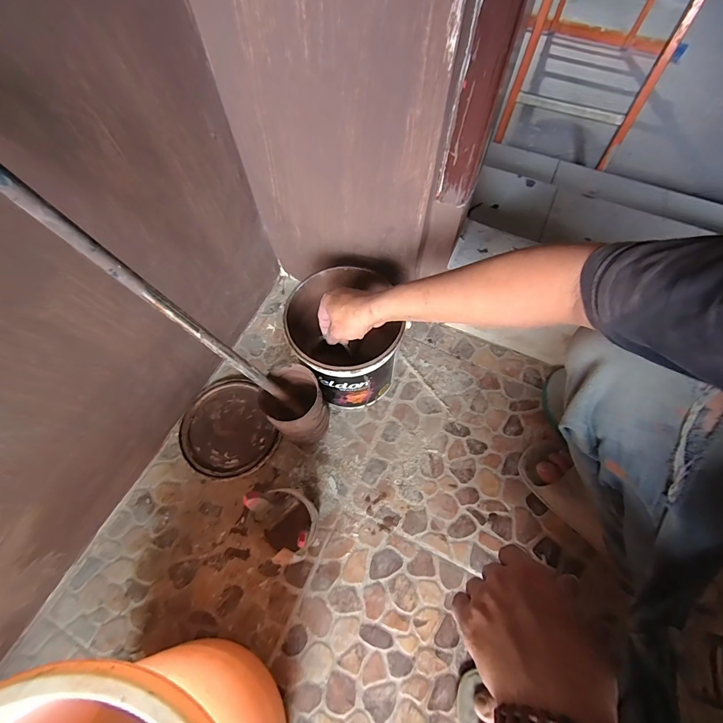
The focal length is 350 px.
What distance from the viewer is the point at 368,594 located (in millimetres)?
522

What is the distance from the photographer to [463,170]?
439 mm

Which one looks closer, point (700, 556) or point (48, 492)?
point (700, 556)

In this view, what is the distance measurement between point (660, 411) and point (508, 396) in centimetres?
36.8

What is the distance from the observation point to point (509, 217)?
2.613 feet

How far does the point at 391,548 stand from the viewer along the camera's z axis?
0.55 meters

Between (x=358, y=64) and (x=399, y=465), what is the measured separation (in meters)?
0.54

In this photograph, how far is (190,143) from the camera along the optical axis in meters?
0.45

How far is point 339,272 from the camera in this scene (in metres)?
0.55

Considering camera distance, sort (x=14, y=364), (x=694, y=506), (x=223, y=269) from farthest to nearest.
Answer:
1. (x=223, y=269)
2. (x=14, y=364)
3. (x=694, y=506)

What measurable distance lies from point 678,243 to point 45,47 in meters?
0.53

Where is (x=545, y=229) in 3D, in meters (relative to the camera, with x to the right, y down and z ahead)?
(0.412, -0.295, 0.781)

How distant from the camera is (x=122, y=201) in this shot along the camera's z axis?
0.40m

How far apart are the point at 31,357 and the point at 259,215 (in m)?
0.40

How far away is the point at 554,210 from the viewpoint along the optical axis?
795mm

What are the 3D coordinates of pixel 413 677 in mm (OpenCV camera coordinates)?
(71, 436, 482)

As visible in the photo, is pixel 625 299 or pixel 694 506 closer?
pixel 625 299

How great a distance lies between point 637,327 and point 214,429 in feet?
2.02

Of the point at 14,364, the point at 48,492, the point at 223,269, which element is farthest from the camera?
the point at 223,269

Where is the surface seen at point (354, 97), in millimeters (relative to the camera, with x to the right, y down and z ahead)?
(-7, -290, 383)

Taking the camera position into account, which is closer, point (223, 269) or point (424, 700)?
point (424, 700)

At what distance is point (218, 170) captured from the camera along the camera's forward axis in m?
0.50

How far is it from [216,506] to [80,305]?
1.179 feet
